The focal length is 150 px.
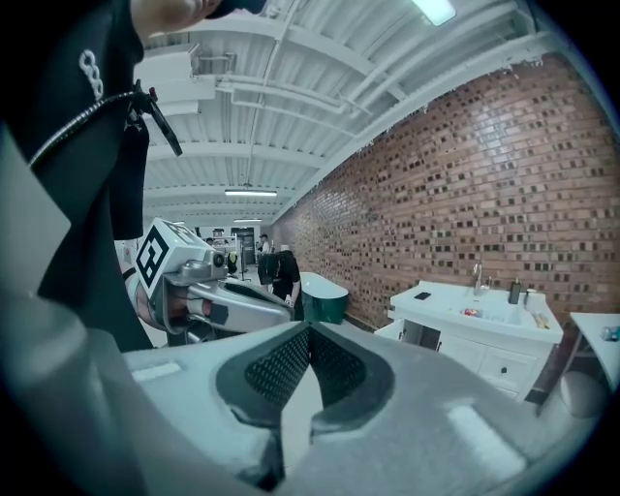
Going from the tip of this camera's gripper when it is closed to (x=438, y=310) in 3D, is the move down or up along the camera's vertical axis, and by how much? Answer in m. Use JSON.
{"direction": "down", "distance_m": 0.274}

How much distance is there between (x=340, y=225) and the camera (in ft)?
7.22

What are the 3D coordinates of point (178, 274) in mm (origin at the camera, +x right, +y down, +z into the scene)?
(-143, 25, 125)

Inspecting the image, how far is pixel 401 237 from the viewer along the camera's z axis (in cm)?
131.6

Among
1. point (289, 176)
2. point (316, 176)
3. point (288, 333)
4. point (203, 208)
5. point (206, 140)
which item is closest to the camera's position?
point (288, 333)

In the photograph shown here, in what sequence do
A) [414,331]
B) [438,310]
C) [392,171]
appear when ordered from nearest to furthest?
[438,310] < [414,331] < [392,171]

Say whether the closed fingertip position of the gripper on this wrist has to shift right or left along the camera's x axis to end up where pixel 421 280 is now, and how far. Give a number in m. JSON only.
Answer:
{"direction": "right", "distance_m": 1.002}

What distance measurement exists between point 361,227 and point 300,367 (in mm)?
1872

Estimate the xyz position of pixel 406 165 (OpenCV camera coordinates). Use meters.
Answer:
(0.909, -0.832, 1.154)

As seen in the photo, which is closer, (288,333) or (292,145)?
(288,333)

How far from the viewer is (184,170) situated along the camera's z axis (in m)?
2.25

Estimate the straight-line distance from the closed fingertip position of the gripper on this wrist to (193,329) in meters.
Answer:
0.14

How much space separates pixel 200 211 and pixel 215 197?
1.05 meters

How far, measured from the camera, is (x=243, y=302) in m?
0.12

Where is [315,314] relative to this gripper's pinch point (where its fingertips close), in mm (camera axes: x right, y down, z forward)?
(54, 856, 1910)

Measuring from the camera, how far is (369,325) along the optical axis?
5.724 ft

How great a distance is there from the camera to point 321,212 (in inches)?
106.47

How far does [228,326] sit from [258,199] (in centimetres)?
503.6

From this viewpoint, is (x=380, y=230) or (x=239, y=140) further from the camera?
(x=239, y=140)

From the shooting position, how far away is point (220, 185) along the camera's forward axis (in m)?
3.23

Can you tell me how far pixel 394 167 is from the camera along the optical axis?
1275 millimetres

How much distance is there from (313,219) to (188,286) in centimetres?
295.3

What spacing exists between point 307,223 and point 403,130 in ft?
8.15

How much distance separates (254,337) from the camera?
3.13 inches

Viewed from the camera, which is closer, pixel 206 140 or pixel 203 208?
pixel 206 140

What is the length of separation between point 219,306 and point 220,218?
569.3 centimetres

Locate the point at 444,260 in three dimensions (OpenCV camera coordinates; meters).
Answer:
(1.072, 0.071, 0.954)
